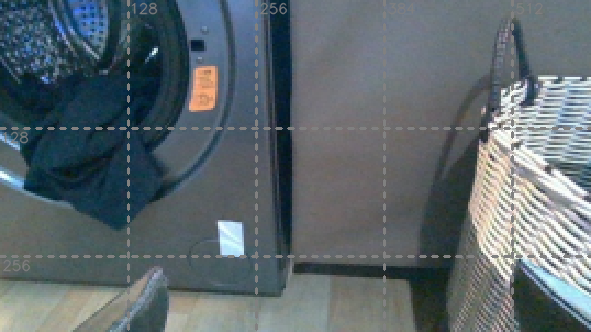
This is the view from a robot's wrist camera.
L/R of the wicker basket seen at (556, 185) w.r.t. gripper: right
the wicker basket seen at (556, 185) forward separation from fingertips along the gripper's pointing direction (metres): 0.201
